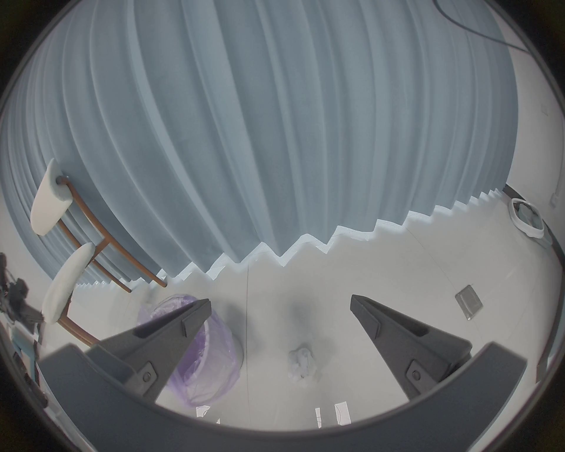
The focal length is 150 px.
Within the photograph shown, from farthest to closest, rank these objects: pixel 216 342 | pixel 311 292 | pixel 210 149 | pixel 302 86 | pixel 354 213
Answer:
pixel 354 213, pixel 311 292, pixel 210 149, pixel 302 86, pixel 216 342

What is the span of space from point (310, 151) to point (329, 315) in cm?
53.1

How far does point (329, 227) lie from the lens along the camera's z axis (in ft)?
1.958

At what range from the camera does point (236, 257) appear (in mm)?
631

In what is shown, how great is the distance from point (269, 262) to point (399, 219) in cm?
64.3

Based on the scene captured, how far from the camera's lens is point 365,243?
0.625 meters

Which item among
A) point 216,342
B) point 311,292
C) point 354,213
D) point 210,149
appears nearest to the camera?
point 216,342

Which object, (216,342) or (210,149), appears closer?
(216,342)

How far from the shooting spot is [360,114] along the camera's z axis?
36.3cm

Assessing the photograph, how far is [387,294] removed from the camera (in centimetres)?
43.8

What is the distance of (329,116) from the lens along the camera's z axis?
35.1 centimetres

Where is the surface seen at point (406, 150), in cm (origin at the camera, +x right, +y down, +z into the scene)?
(45.8, -27.9, 42.2)

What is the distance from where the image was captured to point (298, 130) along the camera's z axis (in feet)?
1.367

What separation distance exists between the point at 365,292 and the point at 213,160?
681 millimetres

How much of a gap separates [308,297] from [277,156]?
0.490 metres

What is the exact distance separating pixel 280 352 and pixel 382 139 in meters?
0.729

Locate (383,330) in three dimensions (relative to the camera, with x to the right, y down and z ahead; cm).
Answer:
(5.3, 5.4, 6.0)

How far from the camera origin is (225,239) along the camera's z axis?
56.3 cm

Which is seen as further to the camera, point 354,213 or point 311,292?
point 354,213

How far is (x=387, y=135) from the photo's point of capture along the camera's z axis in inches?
14.28

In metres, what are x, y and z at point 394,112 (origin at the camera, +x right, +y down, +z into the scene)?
(0.365, -0.366, 0.345)

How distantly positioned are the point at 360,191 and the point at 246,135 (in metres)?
0.447

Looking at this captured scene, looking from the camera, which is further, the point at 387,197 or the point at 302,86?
the point at 387,197
